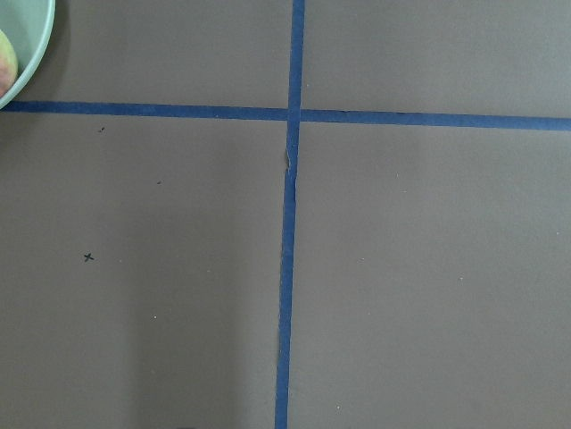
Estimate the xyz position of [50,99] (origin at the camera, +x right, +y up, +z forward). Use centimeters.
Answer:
(-19.8, 9.5, 34.5)

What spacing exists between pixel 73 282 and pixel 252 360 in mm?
163

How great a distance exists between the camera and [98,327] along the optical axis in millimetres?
344

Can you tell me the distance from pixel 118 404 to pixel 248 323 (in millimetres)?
128

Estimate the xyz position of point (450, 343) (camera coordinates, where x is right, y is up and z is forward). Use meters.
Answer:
(0.135, -0.108, 0.341)

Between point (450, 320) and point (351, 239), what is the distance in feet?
0.345

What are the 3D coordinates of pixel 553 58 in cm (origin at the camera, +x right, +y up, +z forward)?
(22.1, 12.8, 34.1)

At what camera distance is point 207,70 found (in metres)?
0.343

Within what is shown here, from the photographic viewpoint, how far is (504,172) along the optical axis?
1.117 feet

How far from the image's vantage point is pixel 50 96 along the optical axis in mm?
345

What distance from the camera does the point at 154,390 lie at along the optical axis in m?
0.343

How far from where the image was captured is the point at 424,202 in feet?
1.119

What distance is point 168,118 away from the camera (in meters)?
0.344

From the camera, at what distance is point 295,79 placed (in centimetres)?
34.2

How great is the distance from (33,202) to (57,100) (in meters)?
0.088

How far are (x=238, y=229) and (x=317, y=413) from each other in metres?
0.166

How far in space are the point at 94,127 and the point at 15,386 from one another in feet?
0.745

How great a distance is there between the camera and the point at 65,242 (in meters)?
0.344
